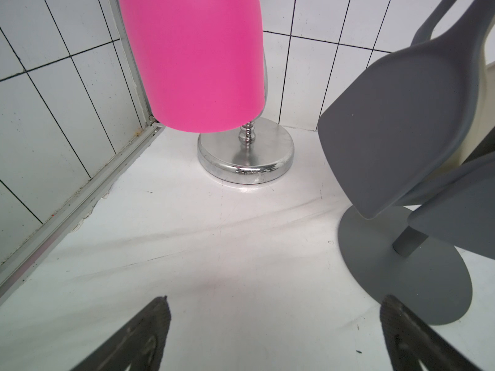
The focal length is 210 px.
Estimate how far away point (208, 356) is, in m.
0.148
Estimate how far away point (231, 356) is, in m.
0.150
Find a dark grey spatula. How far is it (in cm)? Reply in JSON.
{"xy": [395, 124], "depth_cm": 13.4}
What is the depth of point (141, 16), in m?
0.126
